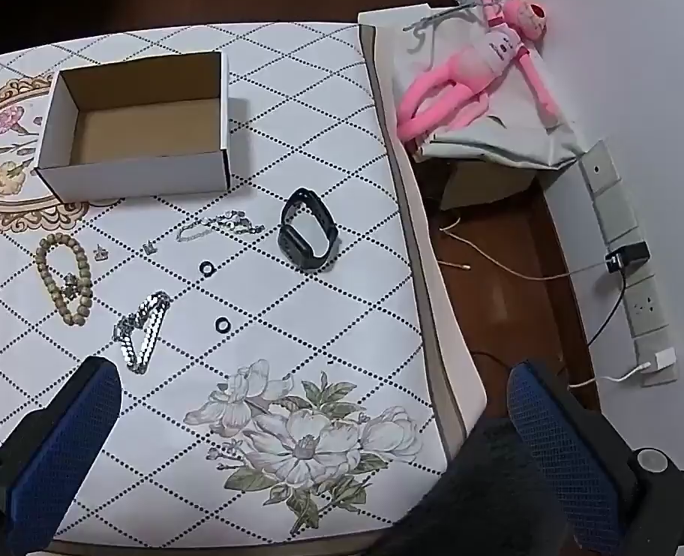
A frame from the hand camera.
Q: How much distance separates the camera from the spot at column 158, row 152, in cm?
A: 42.9 centimeters
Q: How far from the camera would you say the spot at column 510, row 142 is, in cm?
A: 78.4 centimeters
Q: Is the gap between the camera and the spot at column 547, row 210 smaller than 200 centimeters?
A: yes
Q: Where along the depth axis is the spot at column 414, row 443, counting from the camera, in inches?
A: 15.3 inches
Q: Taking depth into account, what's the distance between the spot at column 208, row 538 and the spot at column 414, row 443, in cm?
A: 19.6 centimeters
